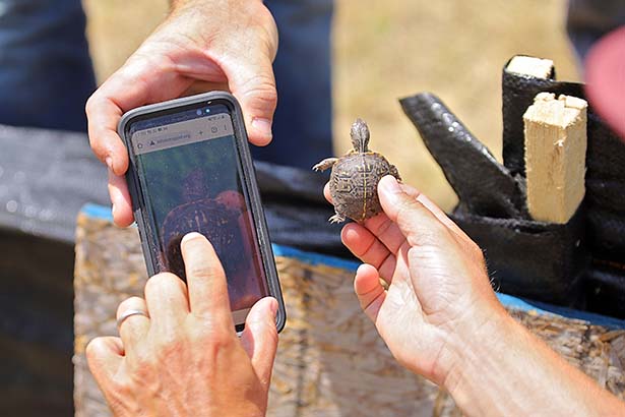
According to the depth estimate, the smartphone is 30.1 inches from the camera.
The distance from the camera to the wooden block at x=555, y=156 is 29.8 inches.
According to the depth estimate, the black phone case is 30.3 inches from the camera.
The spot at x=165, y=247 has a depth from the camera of 29.8 inches.
